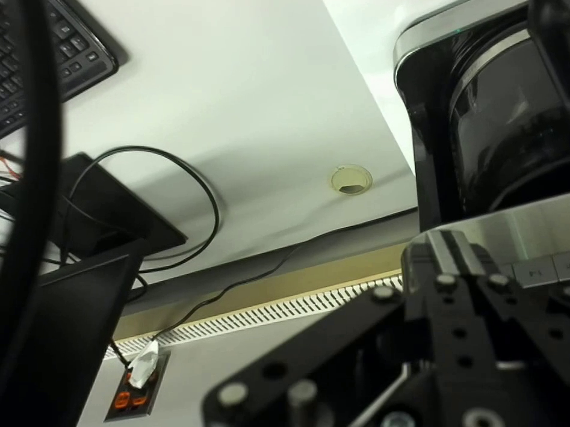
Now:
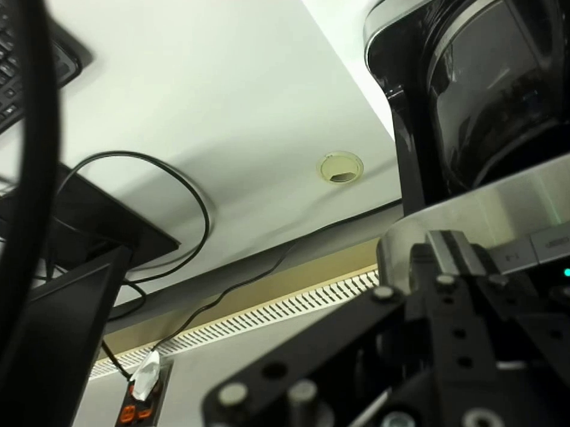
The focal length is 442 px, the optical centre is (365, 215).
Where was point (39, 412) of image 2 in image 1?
[54, 390]
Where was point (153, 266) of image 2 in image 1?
[158, 257]
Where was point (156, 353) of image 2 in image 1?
[155, 343]
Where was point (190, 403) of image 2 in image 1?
[186, 395]
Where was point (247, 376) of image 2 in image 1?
on the gripper
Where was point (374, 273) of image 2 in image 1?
[374, 283]
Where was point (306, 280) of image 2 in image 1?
[308, 284]
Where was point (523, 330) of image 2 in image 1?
on the gripper
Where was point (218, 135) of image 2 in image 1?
[238, 139]
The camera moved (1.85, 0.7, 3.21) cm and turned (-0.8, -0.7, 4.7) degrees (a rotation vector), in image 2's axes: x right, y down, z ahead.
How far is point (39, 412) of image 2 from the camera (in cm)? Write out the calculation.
In image 1: (54, 390)
Lens distortion: small
With the camera's turn undone = (54, 390) rotated by (0.8, 0.7, -4.7) degrees = (79, 406)
Disparity in x = 79 − 39 = 40 px
Pixels from centre = 79 − 365 = -286 px
Depth = (focal length × move right − pixels from centre × move ahead) ÷ disparity = (442 × 1.85 − (-286) × 3.21) ÷ 40 = (817.7 − (-918.06)) ÷ 40 = 1735.76 ÷ 40 = 43.4 cm
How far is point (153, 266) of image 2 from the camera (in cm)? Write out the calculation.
In image 1: (158, 257)
Lens distortion: small
With the camera's turn undone = (158, 257) rotated by (0.8, 0.7, -4.7) degrees = (169, 267)
Disparity in x = 169 − 153 = 16 px
Pixels from centre = 169 − 365 = -196 px
Depth = (focal length × move right − pixels from centre × move ahead) ÷ disparity = (442 × 1.85 − (-196) × 3.21) ÷ 16 = (817.7 − (-629.16)) ÷ 16 = 1446.86 ÷ 16 = 90.4 cm
